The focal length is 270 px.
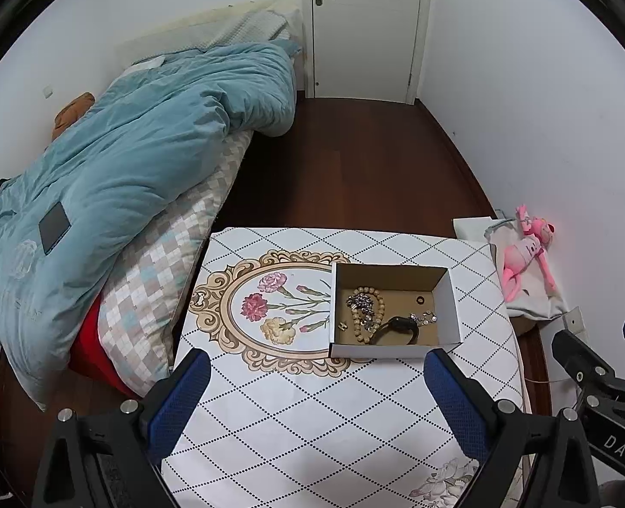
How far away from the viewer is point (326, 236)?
1.602 feet

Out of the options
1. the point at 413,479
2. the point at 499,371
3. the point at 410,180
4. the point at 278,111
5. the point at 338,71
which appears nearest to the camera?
the point at 413,479

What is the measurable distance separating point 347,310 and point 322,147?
1273 millimetres

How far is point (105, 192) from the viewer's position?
1.155 ft

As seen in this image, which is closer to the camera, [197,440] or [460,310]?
[197,440]

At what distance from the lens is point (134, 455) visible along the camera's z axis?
1.62 inches

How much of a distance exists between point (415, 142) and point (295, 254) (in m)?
1.446

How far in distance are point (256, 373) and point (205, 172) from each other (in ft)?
1.482

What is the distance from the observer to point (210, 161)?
555 mm

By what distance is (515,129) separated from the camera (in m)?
0.787

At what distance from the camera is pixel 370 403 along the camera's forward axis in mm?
315

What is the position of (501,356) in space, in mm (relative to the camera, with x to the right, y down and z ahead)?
(318, 166, 335)

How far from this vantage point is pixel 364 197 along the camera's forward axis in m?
1.195

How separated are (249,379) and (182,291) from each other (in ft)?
0.721

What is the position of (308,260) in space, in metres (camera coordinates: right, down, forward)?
(-0.007, 0.011, 0.457)

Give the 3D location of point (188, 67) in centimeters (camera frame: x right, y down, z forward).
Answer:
(-70.8, -108.6, 111.7)

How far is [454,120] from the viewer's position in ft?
4.432

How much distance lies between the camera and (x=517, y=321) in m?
0.627

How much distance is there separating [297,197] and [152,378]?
991mm

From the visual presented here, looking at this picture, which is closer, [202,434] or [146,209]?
[202,434]

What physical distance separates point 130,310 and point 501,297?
2.189 feet

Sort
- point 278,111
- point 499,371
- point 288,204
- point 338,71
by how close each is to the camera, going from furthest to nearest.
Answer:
point 338,71 > point 288,204 > point 278,111 > point 499,371
